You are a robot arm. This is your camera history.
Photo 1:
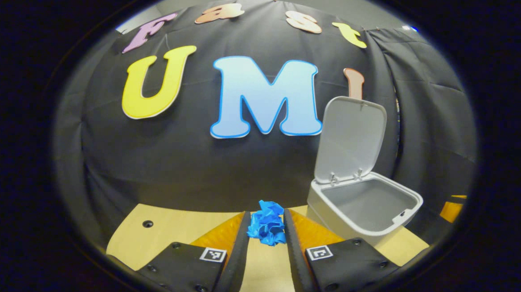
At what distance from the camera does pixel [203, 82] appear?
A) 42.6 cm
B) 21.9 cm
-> A
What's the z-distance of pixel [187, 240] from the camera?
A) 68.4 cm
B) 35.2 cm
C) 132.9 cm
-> B
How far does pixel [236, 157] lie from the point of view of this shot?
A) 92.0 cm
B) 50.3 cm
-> B
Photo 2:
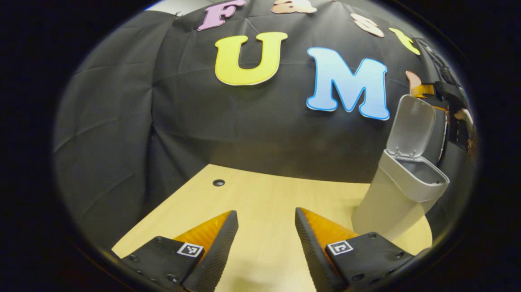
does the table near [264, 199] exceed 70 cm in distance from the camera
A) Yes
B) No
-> B
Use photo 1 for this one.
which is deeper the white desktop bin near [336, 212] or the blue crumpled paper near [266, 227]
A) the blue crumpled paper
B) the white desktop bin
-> B
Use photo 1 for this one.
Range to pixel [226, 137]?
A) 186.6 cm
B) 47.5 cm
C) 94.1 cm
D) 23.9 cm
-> B
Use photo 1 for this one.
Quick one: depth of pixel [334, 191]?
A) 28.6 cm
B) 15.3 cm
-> A
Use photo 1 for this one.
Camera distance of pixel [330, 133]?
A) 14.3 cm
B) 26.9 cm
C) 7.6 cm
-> B
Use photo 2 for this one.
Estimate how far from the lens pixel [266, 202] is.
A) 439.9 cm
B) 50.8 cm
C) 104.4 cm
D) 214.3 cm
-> B
